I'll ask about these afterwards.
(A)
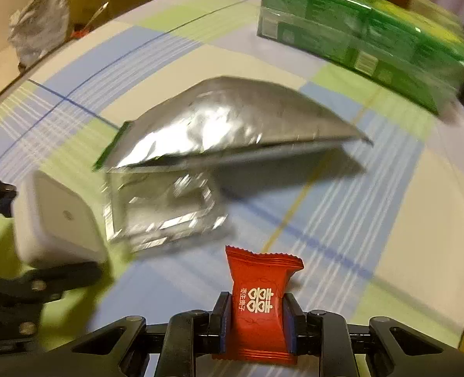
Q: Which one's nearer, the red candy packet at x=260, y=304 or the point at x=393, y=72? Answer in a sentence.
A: The red candy packet at x=260, y=304 is closer.
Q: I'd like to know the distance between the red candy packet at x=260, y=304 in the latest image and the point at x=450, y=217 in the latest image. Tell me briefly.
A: About 195 mm apart.
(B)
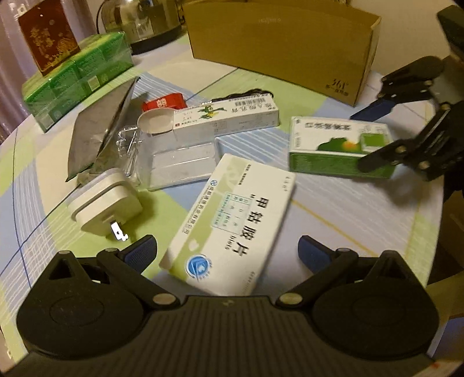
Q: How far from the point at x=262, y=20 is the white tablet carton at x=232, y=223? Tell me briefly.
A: 263 mm or so.
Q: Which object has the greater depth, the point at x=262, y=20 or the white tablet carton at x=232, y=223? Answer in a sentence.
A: The point at x=262, y=20 lies farther out.
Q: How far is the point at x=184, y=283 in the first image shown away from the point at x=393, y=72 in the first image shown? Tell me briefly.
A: approx 306 mm
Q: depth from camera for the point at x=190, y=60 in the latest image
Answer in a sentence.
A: It's 385 mm away.
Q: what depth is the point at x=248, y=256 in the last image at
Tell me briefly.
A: 148 mm or so.
